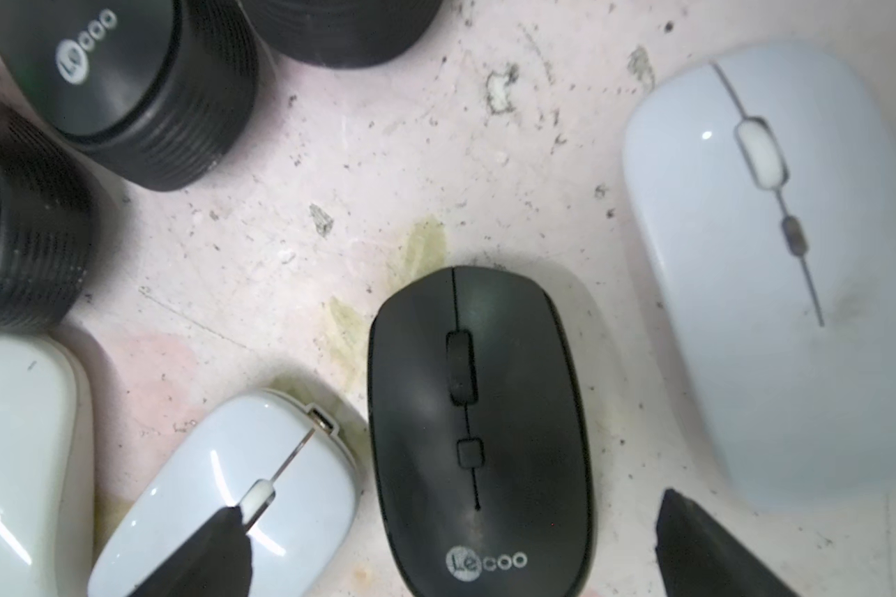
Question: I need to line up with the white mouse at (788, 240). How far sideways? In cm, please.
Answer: Right: 7.3 centimeters

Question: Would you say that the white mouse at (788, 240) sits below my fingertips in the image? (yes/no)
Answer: No

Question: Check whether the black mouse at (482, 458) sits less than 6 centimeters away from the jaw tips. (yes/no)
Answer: Yes

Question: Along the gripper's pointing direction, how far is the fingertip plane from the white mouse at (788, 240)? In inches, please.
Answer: 1.2 inches

